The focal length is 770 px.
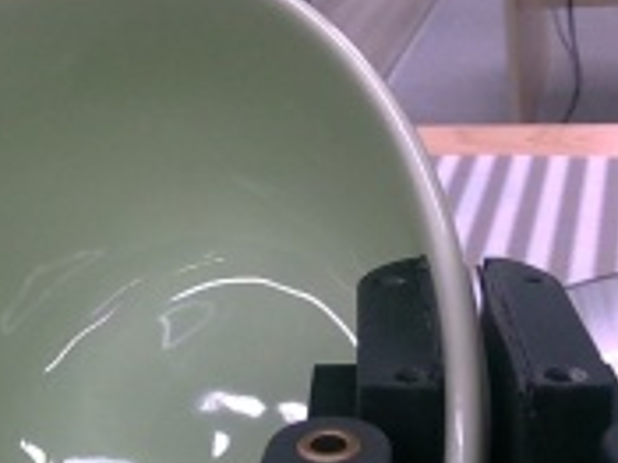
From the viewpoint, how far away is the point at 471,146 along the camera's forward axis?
49.4cm

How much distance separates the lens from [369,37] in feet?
8.492

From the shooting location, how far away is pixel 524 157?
1.545 ft

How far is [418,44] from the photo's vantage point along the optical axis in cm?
245.8

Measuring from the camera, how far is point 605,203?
0.411 meters

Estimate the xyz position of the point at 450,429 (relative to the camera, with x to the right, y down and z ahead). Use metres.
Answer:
(0.014, 0.020, 0.074)

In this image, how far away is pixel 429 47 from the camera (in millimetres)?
2403

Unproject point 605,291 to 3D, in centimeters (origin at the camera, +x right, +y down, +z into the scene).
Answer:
(12.3, 2.5, 30.6)

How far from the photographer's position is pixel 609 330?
0.301 metres

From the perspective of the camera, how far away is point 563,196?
16.72 inches

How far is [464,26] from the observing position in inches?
98.01
